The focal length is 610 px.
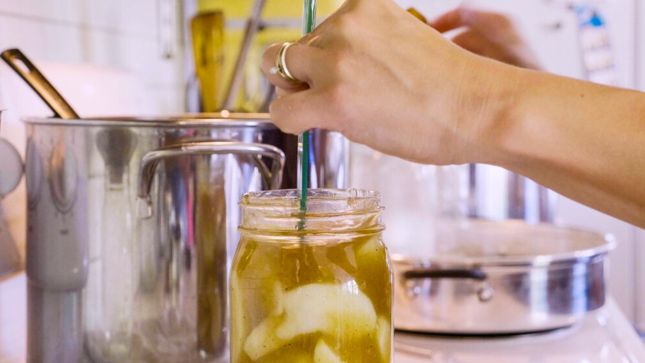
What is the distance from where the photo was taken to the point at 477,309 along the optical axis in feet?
1.91

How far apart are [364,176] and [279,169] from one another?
48cm

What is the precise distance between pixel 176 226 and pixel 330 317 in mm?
136

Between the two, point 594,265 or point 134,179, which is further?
point 594,265

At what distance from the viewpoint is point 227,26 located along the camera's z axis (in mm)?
1858

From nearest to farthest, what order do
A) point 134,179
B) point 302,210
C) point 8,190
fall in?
point 302,210, point 134,179, point 8,190

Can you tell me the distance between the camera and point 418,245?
838 millimetres

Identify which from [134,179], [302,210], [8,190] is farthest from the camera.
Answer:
[8,190]

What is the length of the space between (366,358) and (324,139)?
189 mm

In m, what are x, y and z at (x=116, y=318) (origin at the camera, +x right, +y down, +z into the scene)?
(-0.13, 0.09, 0.39)

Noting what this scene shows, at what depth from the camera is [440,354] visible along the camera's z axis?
57 cm

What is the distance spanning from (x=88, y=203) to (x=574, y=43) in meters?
1.94

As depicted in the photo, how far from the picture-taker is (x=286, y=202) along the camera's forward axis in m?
0.32

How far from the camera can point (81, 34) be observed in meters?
0.85

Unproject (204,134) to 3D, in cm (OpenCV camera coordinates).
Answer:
(-7, -3, 38)

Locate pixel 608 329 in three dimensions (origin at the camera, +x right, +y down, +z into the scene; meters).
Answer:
(0.31, 0.16, 0.66)

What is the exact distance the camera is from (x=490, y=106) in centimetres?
35

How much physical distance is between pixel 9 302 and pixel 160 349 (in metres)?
0.21

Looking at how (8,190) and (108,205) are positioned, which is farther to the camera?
(8,190)

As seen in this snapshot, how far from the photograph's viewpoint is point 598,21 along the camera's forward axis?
196 cm

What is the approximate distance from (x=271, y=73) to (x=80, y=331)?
21 centimetres

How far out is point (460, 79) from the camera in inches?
13.6
